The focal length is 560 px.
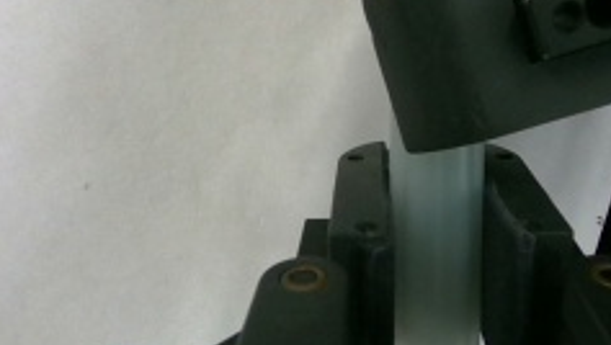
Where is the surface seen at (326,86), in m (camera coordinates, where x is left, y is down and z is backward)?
(-0.006, -0.024, -0.153)

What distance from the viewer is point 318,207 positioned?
151 mm

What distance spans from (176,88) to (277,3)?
0.116 ft

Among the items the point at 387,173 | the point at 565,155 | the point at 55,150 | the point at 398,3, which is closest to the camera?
the point at 398,3

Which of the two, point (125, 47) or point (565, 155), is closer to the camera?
point (125, 47)

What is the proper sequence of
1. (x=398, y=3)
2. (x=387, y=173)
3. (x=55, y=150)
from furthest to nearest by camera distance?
(x=55, y=150), (x=387, y=173), (x=398, y=3)

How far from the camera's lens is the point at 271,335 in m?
0.062

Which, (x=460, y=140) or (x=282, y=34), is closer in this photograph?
(x=460, y=140)

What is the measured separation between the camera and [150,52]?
14.4cm

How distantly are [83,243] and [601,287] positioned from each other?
0.376 ft

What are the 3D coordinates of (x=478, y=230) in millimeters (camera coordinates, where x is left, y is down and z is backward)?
(-27, 9, -84)

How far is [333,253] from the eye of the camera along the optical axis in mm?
79

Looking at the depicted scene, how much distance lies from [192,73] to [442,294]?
91 millimetres

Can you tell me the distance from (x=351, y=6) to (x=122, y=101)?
0.216ft

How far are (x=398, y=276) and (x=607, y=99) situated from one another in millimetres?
40

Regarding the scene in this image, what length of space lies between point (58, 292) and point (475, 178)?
10.1 cm

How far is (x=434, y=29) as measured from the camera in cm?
6.4

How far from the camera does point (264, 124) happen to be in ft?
0.489

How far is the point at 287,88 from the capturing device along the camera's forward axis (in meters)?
0.151

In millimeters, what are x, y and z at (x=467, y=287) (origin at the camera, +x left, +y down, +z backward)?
(-25, 17, -83)

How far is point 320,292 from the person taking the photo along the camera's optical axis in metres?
0.069

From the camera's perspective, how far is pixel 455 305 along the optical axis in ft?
0.271

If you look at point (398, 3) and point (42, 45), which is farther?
point (42, 45)
